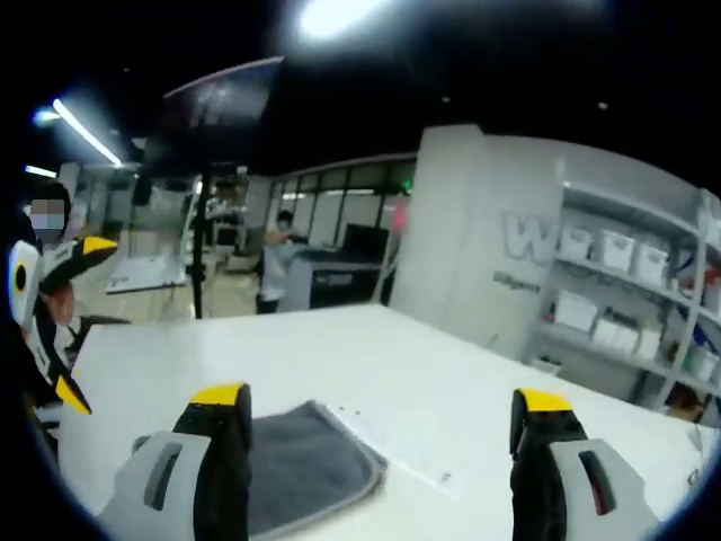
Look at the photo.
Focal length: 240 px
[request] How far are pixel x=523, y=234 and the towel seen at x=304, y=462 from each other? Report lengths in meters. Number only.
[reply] 2.59
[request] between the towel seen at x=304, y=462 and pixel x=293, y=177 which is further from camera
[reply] pixel x=293, y=177
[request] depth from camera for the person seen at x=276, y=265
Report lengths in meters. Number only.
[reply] 2.46
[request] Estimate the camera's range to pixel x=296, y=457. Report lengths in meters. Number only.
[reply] 0.24
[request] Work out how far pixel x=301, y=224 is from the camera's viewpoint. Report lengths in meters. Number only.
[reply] 5.23
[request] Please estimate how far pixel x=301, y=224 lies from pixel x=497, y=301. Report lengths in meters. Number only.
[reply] 4.48
